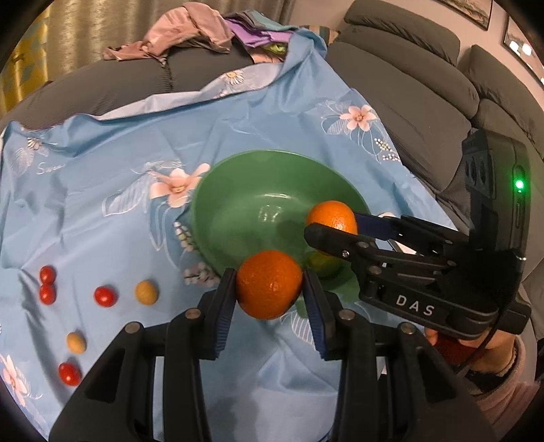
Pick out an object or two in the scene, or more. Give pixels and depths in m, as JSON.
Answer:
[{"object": "light blue floral cloth", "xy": [118, 143], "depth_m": 0.353}, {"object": "green bowl", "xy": [245, 203], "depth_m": 0.291}, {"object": "grey sofa", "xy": [408, 95], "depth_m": 0.526}, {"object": "green fruit", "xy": [323, 264], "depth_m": 0.211}]

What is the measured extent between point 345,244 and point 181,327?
0.336ft

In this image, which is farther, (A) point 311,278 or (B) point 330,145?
(B) point 330,145

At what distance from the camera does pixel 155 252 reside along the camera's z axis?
233 millimetres

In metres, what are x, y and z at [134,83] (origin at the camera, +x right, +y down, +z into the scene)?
(-0.349, -0.349, 0.349)

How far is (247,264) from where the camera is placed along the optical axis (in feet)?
0.364

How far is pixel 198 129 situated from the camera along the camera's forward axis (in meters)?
0.411

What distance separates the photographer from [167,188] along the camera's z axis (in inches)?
10.50

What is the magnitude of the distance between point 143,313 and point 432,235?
0.291m

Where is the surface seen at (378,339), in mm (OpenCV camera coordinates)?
(41, 45, 63)

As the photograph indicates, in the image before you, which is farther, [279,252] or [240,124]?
[240,124]

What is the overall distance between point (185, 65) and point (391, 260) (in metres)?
0.629

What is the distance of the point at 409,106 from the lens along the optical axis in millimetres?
523

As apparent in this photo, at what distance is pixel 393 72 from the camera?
21.52 inches

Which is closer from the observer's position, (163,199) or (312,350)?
(312,350)

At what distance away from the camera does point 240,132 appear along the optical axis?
1.419 feet

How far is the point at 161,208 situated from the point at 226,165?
0.329 ft

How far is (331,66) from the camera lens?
0.569 metres
